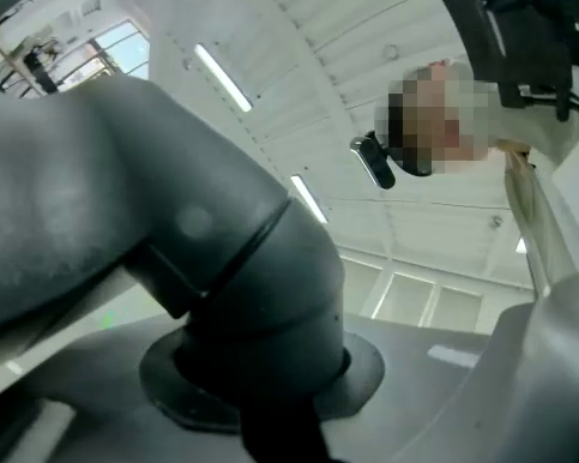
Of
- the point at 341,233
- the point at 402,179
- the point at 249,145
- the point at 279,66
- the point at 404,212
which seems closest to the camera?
the point at 279,66

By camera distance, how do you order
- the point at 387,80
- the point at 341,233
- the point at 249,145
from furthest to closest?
the point at 341,233, the point at 249,145, the point at 387,80

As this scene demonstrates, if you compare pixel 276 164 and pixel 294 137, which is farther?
pixel 276 164

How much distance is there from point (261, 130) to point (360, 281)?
3481mm

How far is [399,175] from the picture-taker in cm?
212.0

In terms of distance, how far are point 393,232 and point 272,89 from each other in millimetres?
2977

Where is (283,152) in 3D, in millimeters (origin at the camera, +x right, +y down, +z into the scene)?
(-80, -1404, 3062)

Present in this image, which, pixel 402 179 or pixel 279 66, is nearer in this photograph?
pixel 279 66

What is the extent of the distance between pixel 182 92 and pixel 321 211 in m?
4.102

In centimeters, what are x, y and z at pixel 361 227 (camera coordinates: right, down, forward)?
(139.7, -6.7, 349.0)

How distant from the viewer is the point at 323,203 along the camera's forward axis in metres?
3.636

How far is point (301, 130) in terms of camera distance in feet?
7.951

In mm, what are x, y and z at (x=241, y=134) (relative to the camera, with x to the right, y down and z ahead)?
(-926, -1952, 3242)

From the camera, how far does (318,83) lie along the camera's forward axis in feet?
5.422

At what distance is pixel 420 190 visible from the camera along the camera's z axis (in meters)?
2.086

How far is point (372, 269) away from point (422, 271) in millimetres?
976

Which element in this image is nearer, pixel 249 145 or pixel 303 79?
pixel 303 79

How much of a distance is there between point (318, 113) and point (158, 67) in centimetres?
405.3

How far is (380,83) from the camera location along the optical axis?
4.455 ft

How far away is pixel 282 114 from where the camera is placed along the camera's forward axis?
92.50 inches

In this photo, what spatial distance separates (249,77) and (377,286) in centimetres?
418.3

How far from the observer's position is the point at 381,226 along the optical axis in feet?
9.661

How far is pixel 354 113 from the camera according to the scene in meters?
1.795
